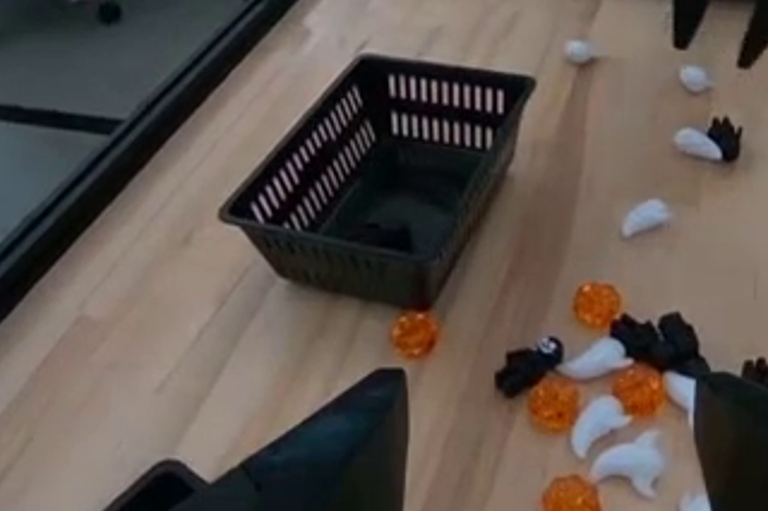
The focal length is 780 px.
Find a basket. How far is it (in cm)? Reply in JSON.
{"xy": [358, 207], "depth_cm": 45.1}
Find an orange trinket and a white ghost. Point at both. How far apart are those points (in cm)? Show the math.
Orange trinket: pixel (572, 500), depth ≈ 30.9 cm
White ghost: pixel (634, 461), depth ≈ 31.8 cm
Difference in the image plane ≈ 2.9 cm
Depth difference = 31.8 − 30.9 = 0.9 cm
Distance = √(difference in the image plane² + depth difference²) = √(2.9² + 0.9²) = 3.0 cm
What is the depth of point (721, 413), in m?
0.099
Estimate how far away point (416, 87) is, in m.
0.461
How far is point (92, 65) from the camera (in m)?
2.266
